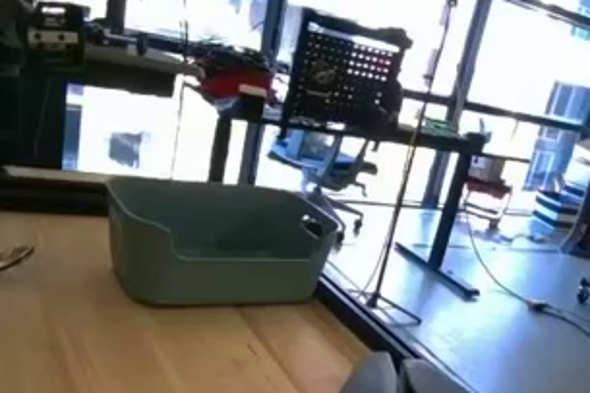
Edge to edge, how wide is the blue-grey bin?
~7.9 inches
